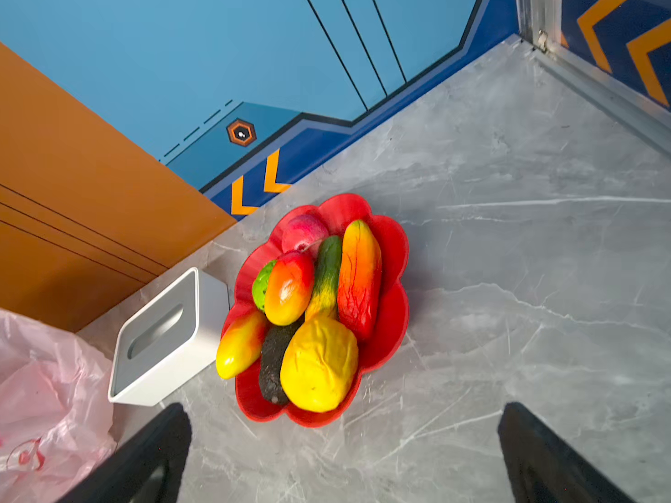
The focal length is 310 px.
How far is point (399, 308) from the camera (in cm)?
29.2
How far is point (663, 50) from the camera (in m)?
0.311
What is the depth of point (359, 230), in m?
0.334
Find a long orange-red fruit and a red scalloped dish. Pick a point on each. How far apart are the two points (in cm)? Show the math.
Long orange-red fruit: pixel (363, 258), depth ≈ 32.5 cm
Red scalloped dish: pixel (345, 207), depth ≈ 38.9 cm
Gap in the image plane ≈ 6.1 cm
Depth gap = 38.9 - 32.5 = 6.4 cm
Distance = √(gap in the image plane² + depth gap²) = √(6.1² + 6.4²) = 8.8 cm
